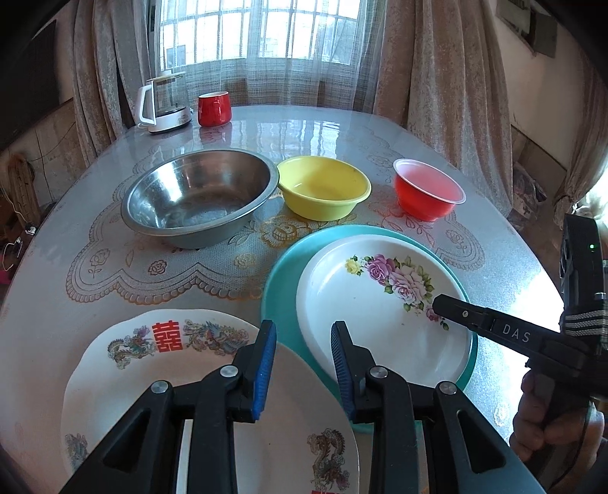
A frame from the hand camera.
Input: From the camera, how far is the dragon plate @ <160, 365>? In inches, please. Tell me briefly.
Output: The dragon plate @ <160, 365> appears at a camera distance of 5.0 in.
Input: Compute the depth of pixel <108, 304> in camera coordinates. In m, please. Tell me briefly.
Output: The depth of pixel <108, 304> is 0.169 m.
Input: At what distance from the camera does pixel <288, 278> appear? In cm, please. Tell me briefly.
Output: From the lens, pixel <288, 278> is about 19.9 cm away.
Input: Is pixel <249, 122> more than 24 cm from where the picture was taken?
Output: yes
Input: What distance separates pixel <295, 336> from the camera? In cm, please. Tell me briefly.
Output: The distance from the camera to pixel <295, 336> is 16.6 cm.
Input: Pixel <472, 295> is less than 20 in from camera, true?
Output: yes
